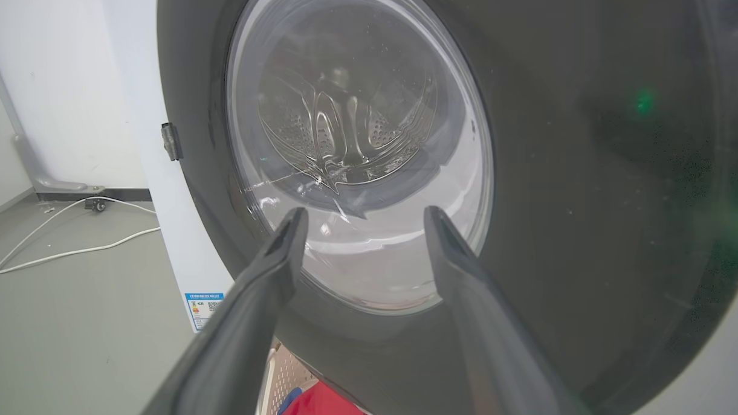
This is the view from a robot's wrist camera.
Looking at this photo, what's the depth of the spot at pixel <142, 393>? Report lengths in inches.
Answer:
20.9 in
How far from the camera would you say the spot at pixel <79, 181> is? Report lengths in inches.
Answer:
39.4 in
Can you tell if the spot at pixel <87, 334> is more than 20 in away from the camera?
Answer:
yes
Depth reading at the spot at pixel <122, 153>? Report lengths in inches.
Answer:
38.4 in
